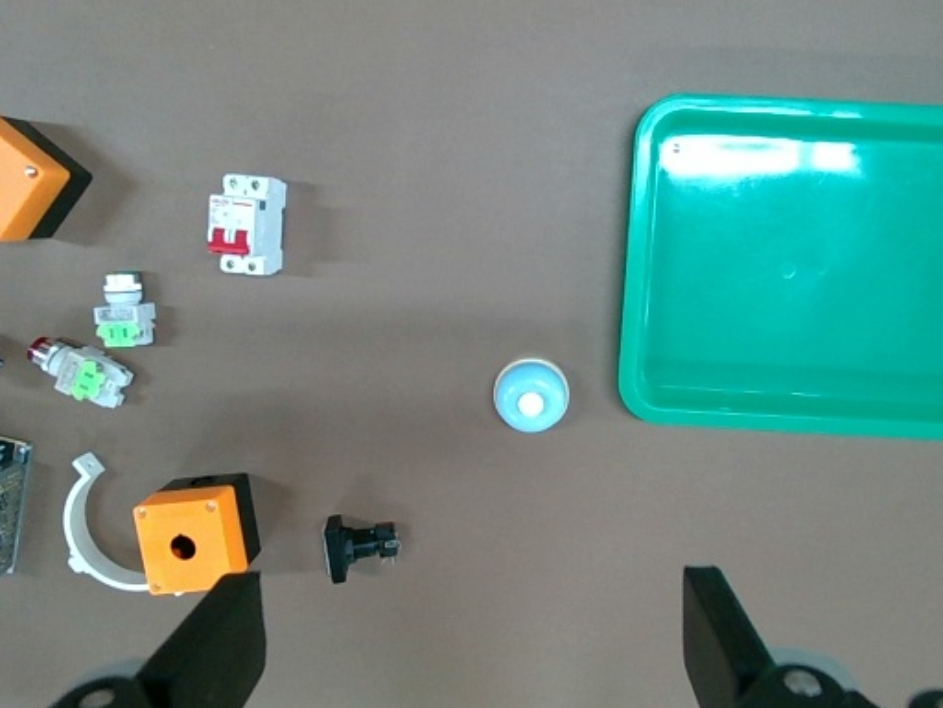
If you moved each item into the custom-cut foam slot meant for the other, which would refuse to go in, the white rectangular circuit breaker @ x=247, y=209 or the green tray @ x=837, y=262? the green tray
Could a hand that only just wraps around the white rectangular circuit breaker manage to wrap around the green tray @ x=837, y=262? no
